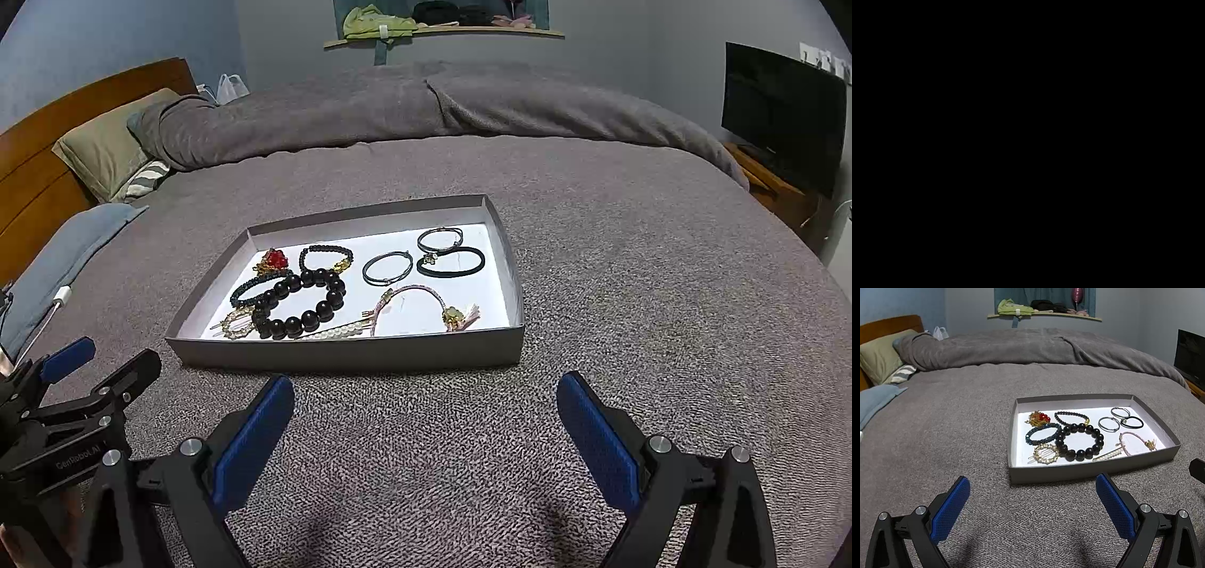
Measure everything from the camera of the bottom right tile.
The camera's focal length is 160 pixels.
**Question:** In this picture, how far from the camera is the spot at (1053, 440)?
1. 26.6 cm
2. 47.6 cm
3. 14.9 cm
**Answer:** 1

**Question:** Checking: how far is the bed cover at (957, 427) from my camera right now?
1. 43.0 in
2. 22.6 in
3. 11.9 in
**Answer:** 3

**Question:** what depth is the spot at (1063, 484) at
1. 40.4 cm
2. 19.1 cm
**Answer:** 2

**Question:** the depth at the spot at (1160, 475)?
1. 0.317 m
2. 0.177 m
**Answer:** 2

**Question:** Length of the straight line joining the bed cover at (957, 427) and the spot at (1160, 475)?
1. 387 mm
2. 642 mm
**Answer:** 1

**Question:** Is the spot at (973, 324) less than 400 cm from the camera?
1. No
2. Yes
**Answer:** 2

